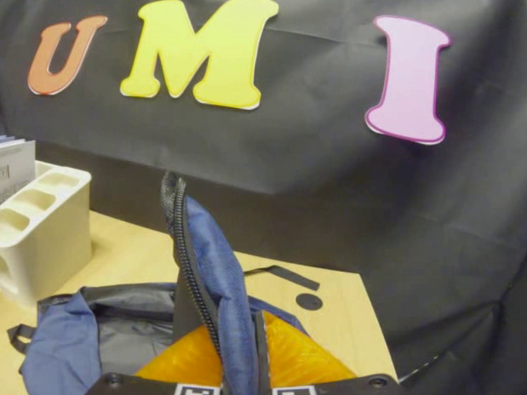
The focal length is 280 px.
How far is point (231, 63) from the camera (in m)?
0.499
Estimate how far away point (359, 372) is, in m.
0.339
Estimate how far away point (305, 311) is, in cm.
48.4
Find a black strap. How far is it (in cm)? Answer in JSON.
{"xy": [272, 269], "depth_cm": 60.4}
